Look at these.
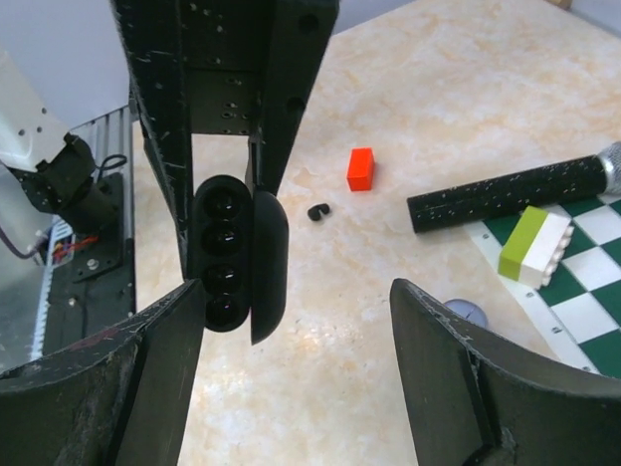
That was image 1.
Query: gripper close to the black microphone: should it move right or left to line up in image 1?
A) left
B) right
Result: B) right
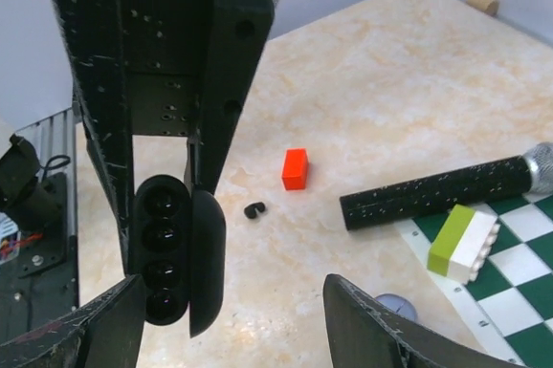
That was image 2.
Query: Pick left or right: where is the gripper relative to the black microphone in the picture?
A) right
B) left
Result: B) left
